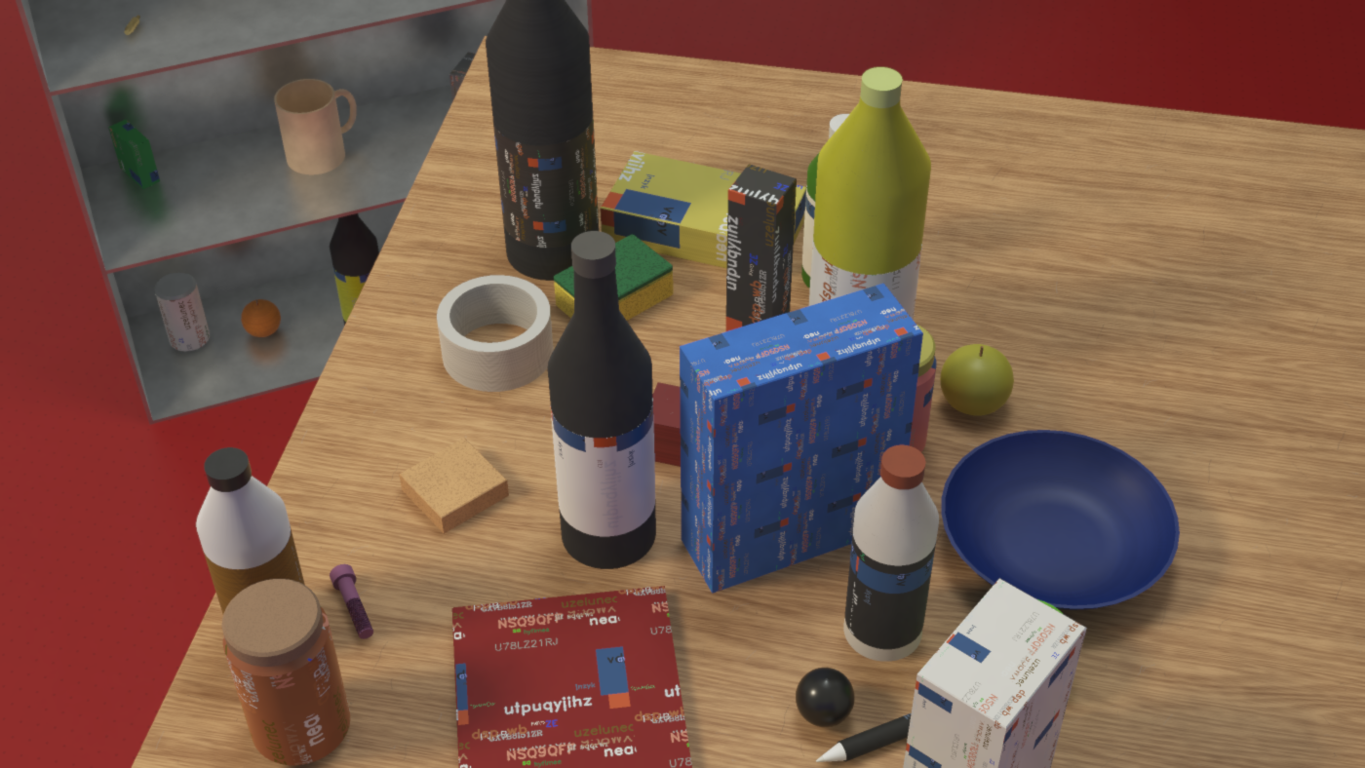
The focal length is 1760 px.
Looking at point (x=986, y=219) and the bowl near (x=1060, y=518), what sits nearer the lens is the bowl near (x=1060, y=518).
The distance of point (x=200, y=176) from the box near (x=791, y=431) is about 1.70m.
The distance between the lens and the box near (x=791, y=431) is 1.27m.
